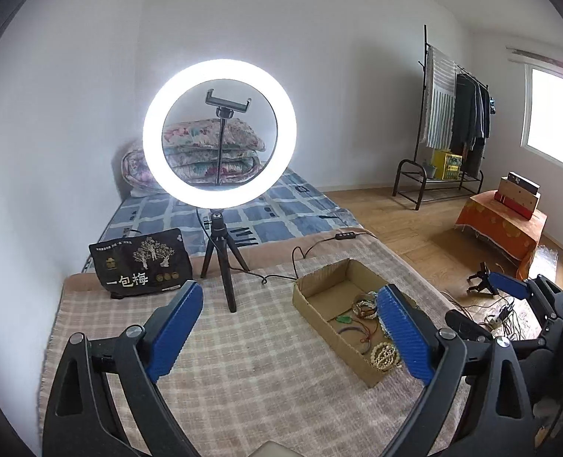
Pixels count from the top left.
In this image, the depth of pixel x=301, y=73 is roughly 138.4 centimeters.
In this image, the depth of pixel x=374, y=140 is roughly 185.2 centimeters.
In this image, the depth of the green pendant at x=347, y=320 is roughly 42.3 centimeters.
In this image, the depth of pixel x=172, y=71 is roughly 110.8 centimeters.
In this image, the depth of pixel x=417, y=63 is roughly 153.2 centimeters.
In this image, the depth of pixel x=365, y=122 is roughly 173.6 centimeters.
